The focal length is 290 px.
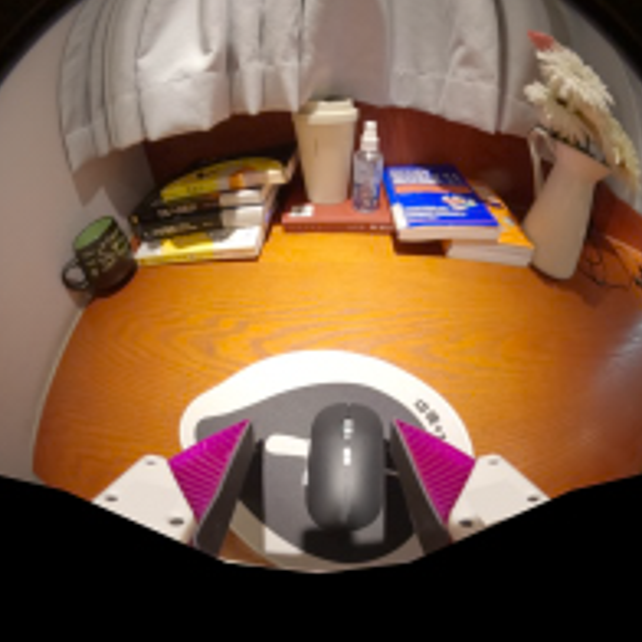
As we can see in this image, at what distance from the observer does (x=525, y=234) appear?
35.1cm

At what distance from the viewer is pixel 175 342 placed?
300 millimetres

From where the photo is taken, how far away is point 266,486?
0.20 m

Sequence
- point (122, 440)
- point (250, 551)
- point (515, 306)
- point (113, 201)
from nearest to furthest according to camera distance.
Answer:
1. point (250, 551)
2. point (122, 440)
3. point (515, 306)
4. point (113, 201)

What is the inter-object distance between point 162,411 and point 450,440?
0.900 feet

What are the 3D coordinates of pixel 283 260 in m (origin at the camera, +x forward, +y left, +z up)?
(0.377, 0.050, 0.081)

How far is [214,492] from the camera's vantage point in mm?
87

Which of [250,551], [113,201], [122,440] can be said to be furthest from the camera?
[113,201]

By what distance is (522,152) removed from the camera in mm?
383

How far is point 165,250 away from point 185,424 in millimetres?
269

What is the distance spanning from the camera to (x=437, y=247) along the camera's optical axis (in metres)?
0.38

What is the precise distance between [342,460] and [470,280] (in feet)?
0.93

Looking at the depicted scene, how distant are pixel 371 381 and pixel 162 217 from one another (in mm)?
385

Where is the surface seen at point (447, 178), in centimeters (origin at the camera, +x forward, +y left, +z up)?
(41.5, -21.8, 24.3)

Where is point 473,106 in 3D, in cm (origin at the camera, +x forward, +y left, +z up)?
(23.8, -19.1, 26.5)

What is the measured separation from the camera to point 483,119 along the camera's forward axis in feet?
0.80

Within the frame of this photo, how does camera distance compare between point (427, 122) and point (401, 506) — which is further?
point (427, 122)

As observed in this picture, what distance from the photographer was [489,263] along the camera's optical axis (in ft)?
1.18

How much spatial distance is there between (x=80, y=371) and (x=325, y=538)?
35.4 centimetres

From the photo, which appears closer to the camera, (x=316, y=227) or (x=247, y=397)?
(x=247, y=397)

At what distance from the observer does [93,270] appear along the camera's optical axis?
308 mm

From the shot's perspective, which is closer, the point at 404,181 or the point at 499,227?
the point at 499,227

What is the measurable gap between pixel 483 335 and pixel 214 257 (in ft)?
1.17
